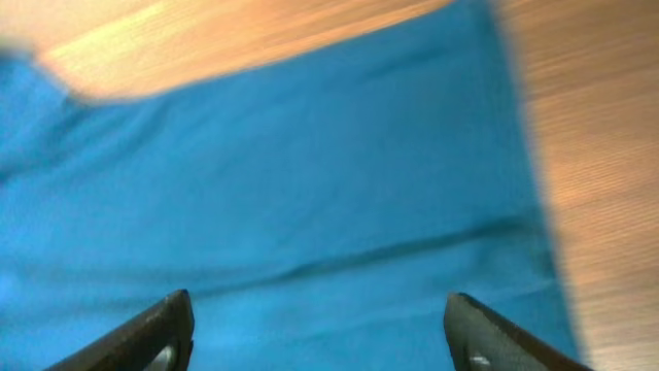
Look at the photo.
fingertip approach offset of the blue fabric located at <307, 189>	17.3 cm.
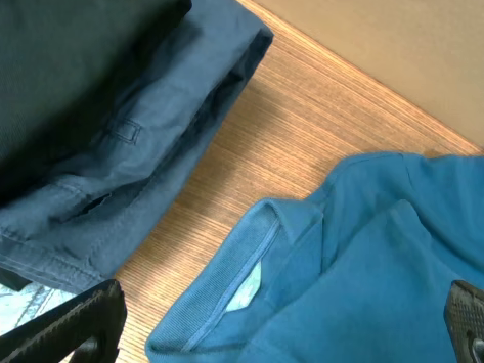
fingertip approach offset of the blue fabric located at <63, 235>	9.7 cm.
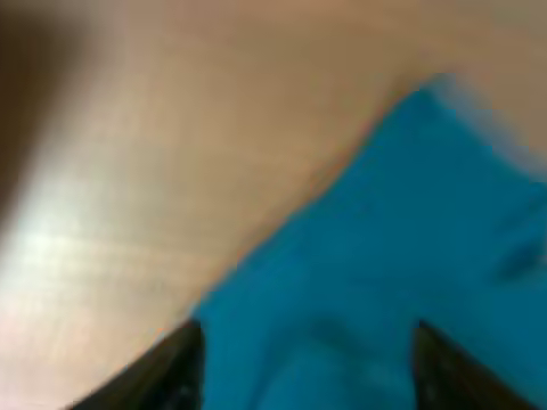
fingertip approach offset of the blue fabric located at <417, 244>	15.9 cm.
